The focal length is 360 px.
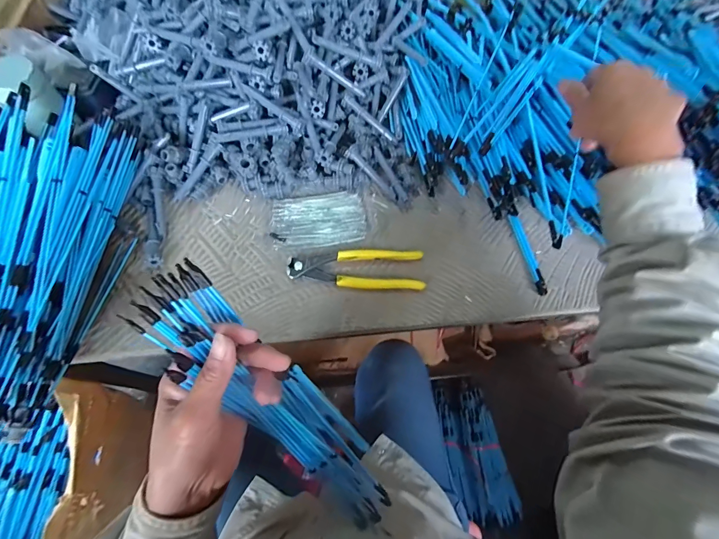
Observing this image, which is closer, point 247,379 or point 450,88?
point 247,379

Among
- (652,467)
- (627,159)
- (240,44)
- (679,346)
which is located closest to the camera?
(652,467)

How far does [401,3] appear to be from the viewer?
0.530 m

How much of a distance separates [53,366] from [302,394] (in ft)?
0.890

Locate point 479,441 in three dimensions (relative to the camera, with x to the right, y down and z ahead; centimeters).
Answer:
(31.4, 45.1, 92.7)

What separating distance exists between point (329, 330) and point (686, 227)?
1.090ft

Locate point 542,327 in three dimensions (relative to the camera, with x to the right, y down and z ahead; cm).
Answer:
(49.3, 15.6, 95.9)

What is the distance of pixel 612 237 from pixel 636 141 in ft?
0.253

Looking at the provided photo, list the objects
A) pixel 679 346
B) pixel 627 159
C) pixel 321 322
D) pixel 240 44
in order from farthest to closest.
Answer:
pixel 240 44
pixel 321 322
pixel 627 159
pixel 679 346

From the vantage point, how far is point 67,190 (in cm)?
38.0

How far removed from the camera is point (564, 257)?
0.454 metres

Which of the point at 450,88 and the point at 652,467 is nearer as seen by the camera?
the point at 652,467

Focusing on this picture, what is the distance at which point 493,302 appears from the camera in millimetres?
432

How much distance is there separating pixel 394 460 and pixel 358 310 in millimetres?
264

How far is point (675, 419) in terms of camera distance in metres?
0.233

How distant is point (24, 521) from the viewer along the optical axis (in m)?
0.484

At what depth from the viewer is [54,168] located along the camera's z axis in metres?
0.377

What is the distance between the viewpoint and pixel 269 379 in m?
0.267

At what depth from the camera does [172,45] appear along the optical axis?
1.550 ft

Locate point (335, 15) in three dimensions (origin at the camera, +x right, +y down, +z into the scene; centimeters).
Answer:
(-3.4, -34.6, 48.3)

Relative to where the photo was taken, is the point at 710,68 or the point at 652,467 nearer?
the point at 652,467

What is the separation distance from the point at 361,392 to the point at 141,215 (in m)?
0.451

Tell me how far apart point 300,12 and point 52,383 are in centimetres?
52.7
